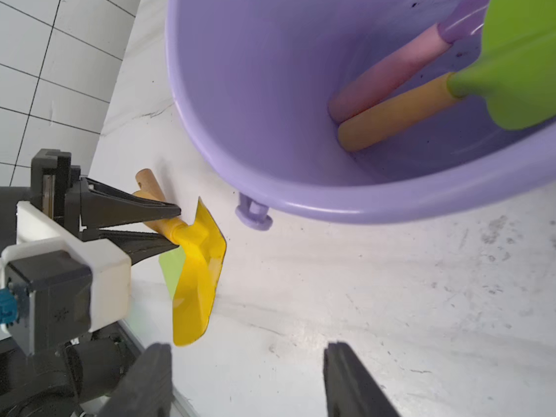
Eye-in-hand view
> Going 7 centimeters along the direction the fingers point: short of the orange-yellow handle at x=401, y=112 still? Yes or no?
yes
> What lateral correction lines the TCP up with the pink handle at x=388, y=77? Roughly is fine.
right 10 centimeters
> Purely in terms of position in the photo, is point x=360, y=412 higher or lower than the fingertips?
lower
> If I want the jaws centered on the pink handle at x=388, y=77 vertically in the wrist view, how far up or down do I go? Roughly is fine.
up 4 centimeters
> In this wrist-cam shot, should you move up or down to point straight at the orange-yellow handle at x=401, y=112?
up
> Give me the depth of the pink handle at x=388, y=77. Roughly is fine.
about 24 centimeters
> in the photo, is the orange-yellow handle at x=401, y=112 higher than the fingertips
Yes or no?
yes
